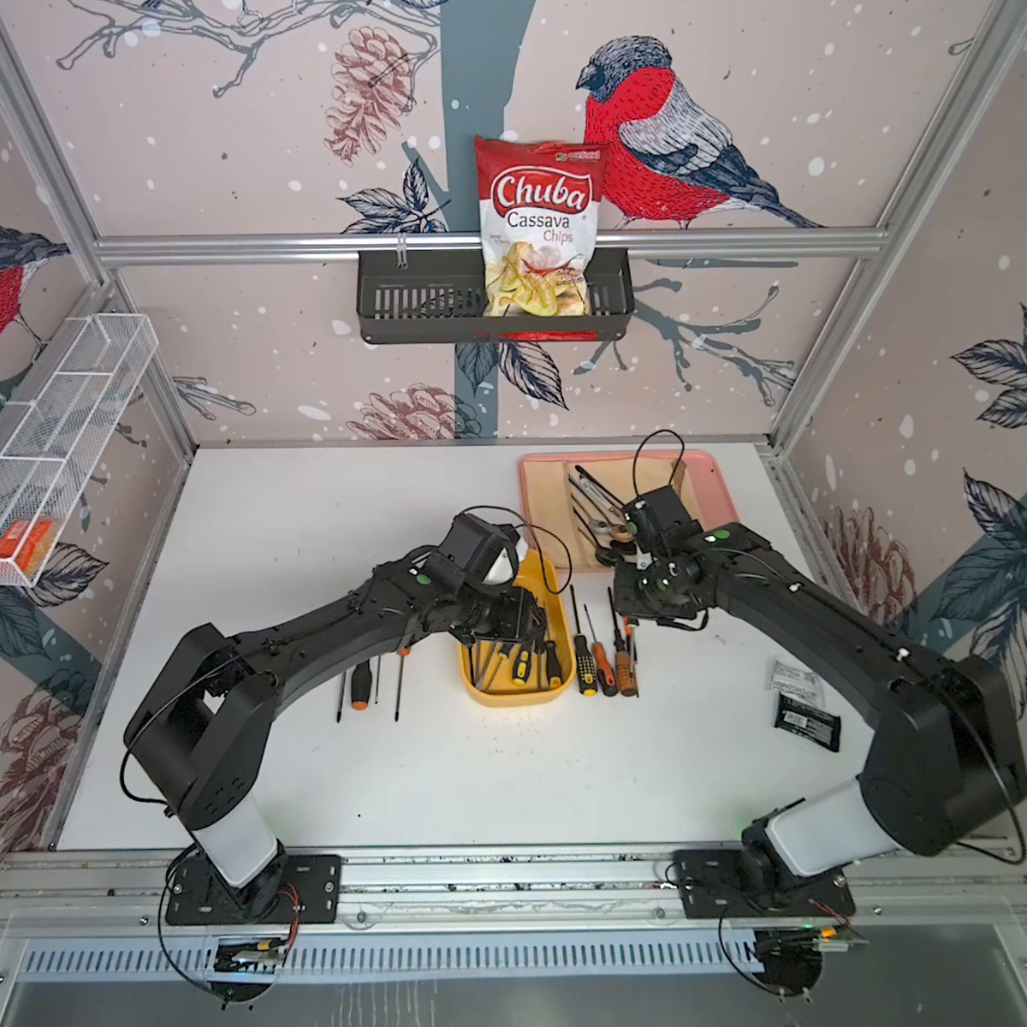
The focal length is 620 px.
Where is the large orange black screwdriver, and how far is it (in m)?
(404, 651), 0.943 m
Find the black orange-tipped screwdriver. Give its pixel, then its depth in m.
(362, 681), 0.894 m
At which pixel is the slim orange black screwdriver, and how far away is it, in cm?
(603, 670), 90.9 cm
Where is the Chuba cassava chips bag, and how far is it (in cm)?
(540, 204), 83.2 cm
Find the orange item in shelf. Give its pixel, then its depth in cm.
(26, 543), 65.2 cm
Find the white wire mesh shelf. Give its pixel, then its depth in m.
(2, 527), 0.715 m
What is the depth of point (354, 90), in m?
0.819
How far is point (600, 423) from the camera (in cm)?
125.4
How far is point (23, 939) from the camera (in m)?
0.723
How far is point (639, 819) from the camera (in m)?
0.808
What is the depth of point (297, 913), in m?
0.726
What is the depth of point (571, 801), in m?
0.833
